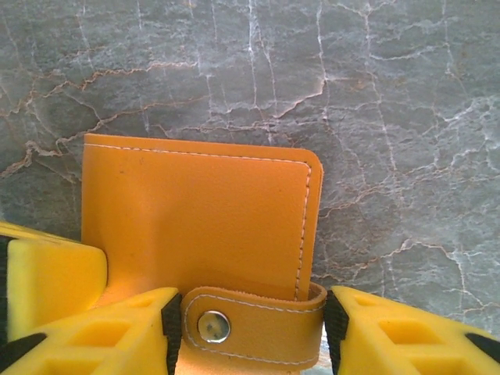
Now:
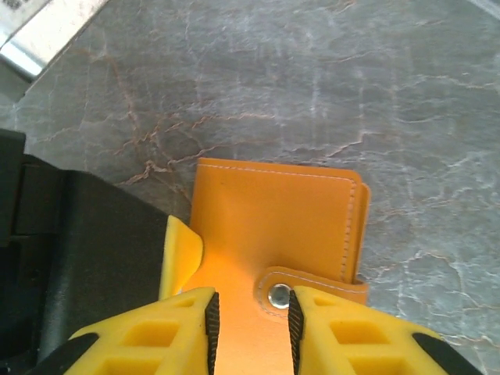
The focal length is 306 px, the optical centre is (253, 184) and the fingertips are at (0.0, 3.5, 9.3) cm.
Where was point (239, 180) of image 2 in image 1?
[146, 167]
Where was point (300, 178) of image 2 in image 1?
[233, 162]
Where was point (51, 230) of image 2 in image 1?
out of view
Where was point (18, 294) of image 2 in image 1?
out of view
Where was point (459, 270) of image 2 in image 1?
[459, 262]
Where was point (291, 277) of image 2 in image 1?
[225, 301]
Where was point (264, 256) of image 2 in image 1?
[189, 273]
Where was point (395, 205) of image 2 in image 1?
[373, 180]
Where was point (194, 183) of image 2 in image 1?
[83, 175]
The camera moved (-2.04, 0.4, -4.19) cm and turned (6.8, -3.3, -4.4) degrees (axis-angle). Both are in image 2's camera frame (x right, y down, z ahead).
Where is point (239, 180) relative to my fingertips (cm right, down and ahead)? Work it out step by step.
In image 1: (146, 167)
Lens distortion: small
Without the rotation = (146, 167) rotated by (-6.8, 3.3, 4.4) degrees = (166, 196)
Disparity in x = 166 − 239 = -73 px
Pixels from centre = 166 − 253 = -87 px
Depth = (focal length × move right − pixels from centre × move ahead) ÷ disparity = (306 × (-2.04) − (-87) × (-4.19)) ÷ (-73) = (-624.24 − 364.53) ÷ (-73) = -988.77 ÷ (-73) = 13.5 cm
Right of the camera = (x − centre x) × depth ÷ focal length = (239 − 253) × 13.5 ÷ 306 = -0.6 cm
Down from the camera = (y − centre y) × depth ÷ focal length = (180 − 184) × 13.5 ÷ 306 = -0.2 cm
From the fingertips = (right, down, depth) − fingertips = (-0.6, -0.2, 13.5) − (0.0, 3.5, 9.3) = (-0.6, -3.7, 4.2) cm
Between the fingers? no
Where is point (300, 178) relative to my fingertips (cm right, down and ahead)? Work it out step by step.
In image 1: (233, 162)
Lens distortion: small
Without the rotation = (233, 162) rotated by (-6.8, 3.3, 4.4) degrees = (251, 198)
Disparity in x = 251 − 300 = -49 px
Pixels from centre = 251 − 253 = -2 px
Depth = (focal length × move right − pixels from centre × move ahead) ÷ disparity = (306 × (-2.04) − (-2) × (-4.19)) ÷ (-49) = (-624.24 − 8.38) ÷ (-49) = -632.62 ÷ (-49) = 12.9 cm
Right of the camera = (x − centre x) × depth ÷ focal length = (300 − 253) × 12.9 ÷ 306 = 2.0 cm
Down from the camera = (y − centre y) × depth ÷ focal length = (178 − 184) × 12.9 ÷ 306 = -0.3 cm
From the fingertips = (right, down, depth) − fingertips = (2.0, -0.3, 12.9) − (0.0, 3.5, 9.3) = (2.0, -3.8, 3.6) cm
Between the fingers? no
